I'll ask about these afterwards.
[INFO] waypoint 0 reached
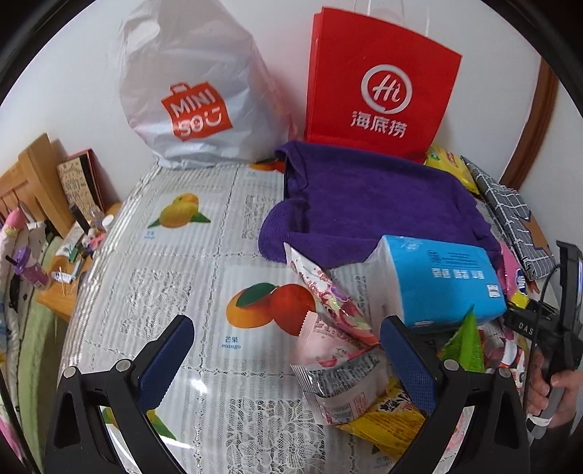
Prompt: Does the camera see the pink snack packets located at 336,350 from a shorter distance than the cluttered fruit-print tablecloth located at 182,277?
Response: yes

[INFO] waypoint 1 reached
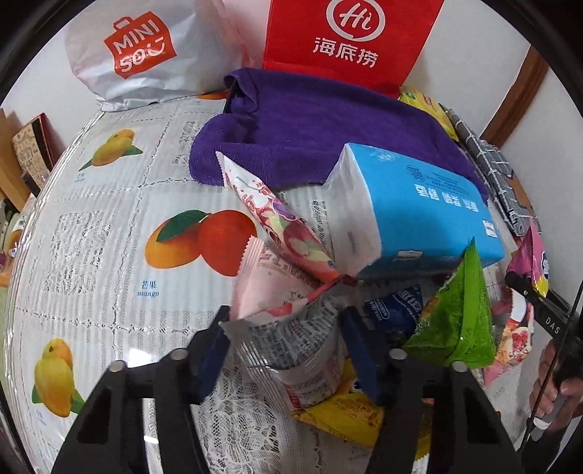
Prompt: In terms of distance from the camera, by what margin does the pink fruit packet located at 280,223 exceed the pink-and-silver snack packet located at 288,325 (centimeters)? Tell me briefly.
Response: 4.1 cm.

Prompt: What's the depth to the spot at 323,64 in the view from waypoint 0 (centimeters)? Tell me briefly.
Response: About 22.7 cm.

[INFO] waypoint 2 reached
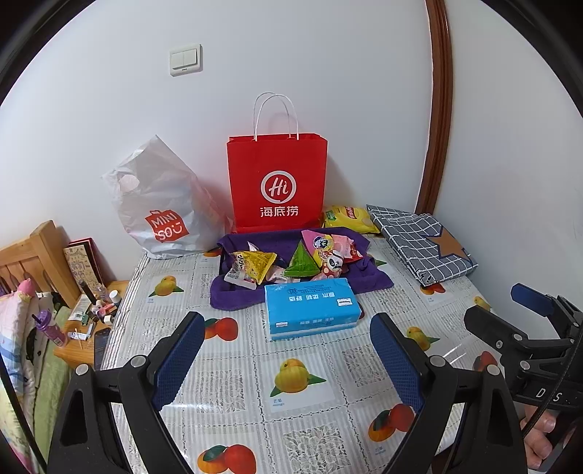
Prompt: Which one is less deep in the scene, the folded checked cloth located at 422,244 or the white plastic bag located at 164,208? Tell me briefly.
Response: Should be the white plastic bag.

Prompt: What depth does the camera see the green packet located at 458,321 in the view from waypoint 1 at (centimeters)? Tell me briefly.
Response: Around 9.3 cm.

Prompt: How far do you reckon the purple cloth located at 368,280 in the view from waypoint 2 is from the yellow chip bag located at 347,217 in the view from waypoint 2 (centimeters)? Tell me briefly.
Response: About 25.1 cm, straight-line.

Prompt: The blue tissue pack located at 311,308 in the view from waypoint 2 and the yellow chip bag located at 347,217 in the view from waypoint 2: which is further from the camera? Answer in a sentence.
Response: I think the yellow chip bag.

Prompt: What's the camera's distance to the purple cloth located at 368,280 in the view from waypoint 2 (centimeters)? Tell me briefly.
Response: Roughly 44.0 cm.

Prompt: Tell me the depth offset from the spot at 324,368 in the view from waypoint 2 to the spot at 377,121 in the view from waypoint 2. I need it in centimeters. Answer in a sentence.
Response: It's 24.2 cm deeper.

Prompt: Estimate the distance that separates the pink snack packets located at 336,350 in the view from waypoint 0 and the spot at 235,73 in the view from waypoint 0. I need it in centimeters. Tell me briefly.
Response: roughly 31.2 cm

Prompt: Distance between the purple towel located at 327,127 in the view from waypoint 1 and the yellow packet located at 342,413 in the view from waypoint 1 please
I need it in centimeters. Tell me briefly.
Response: Best guess: 27.0 cm.

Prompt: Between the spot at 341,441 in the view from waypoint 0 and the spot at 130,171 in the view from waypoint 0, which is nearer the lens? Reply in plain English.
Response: Going with the spot at 341,441 in the view from waypoint 0.

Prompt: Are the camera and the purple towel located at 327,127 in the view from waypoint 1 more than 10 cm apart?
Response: yes

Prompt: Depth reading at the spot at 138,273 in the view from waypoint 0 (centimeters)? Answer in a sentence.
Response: It's about 20.9 cm away.

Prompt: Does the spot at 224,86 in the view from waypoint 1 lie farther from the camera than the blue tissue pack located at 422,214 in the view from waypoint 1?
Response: yes

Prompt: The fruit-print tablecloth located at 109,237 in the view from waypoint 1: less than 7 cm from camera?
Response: no

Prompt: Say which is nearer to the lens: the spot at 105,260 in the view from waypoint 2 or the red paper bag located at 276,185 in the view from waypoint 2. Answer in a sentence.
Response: The nearer one is the red paper bag located at 276,185 in the view from waypoint 2.

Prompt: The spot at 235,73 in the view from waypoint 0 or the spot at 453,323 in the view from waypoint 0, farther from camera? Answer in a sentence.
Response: The spot at 235,73 in the view from waypoint 0 is deeper.

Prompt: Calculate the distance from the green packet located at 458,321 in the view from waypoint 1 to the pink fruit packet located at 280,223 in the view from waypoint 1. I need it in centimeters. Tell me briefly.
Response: Somewhere around 11.6 cm.

